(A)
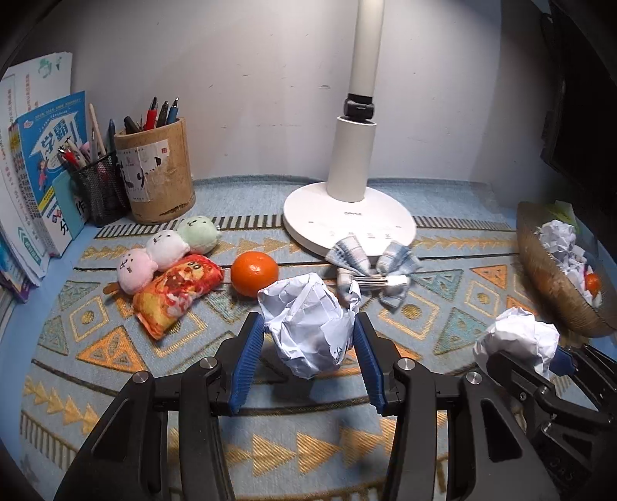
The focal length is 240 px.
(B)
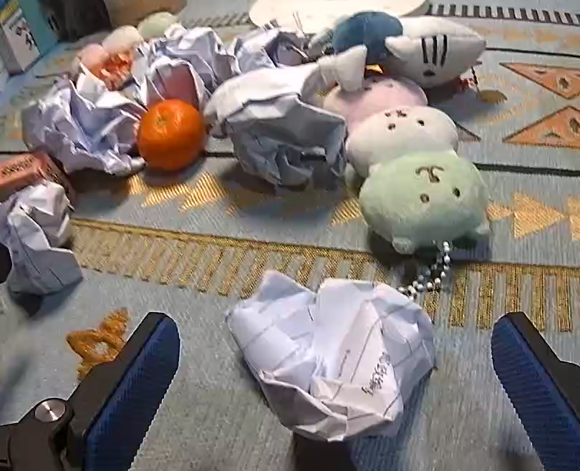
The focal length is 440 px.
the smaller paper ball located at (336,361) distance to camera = 128 mm
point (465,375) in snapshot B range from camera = 138 mm
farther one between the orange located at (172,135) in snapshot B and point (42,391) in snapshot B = the orange located at (172,135) in snapshot B
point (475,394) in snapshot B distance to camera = 132 mm
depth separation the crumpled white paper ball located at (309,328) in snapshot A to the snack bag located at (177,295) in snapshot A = 53 mm
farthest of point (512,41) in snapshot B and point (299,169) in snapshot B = point (512,41) in snapshot B
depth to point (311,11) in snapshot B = 326 mm
